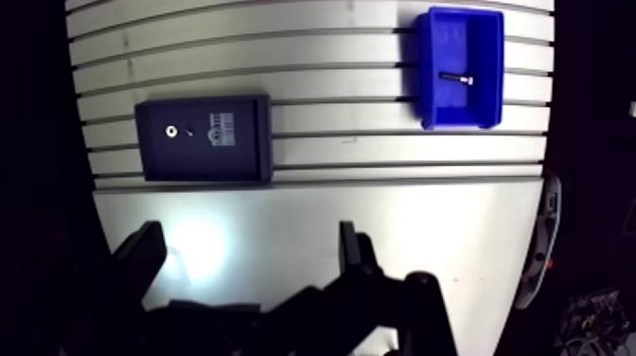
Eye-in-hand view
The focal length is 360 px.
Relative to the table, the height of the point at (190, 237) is 0.0 centimeters.
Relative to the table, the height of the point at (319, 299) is 43.6 centimeters.
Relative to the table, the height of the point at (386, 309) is 42.0 centimeters.
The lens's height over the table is 52.0 centimeters.
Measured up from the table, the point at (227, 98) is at 2.6 centimeters.
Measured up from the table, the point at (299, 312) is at 44.2 centimeters.
